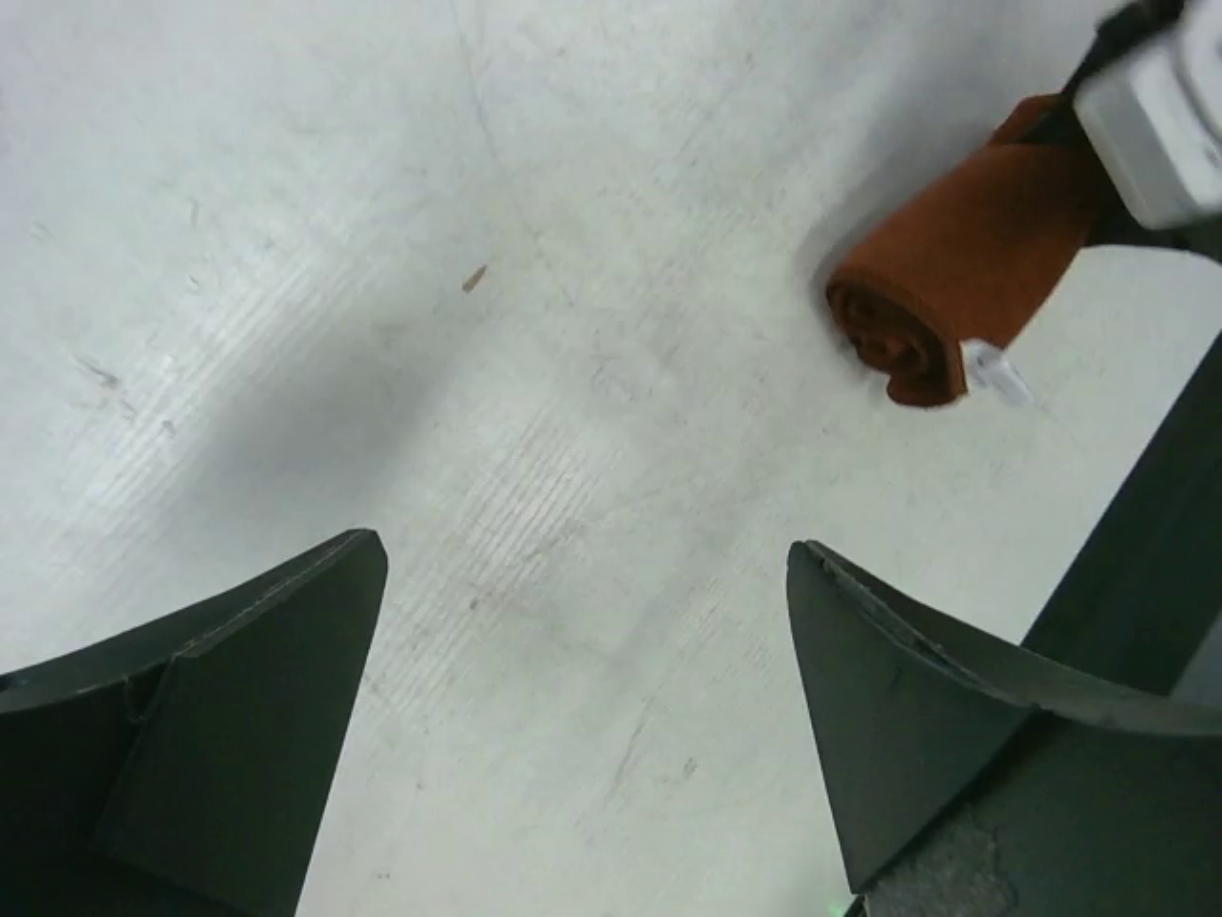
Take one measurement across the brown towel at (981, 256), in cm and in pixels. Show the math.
Physical size ≈ 6.5 cm
Opposite edges: (925, 191), (1032, 315)
Size in the image = sqrt((1032 - 925)^2 + (315 - 191)^2) = 164 px
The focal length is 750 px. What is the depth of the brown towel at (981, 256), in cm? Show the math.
Distance = focal length * physical size / size in the image = 750 * 6.5 / 164 = 29.7 cm
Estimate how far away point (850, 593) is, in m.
0.111
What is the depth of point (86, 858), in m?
0.069
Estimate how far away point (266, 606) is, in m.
0.102
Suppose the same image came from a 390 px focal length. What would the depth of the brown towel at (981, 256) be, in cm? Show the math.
Distance = focal length * physical size / size in the image = 390 * 6.5 / 164 = 15.5 cm
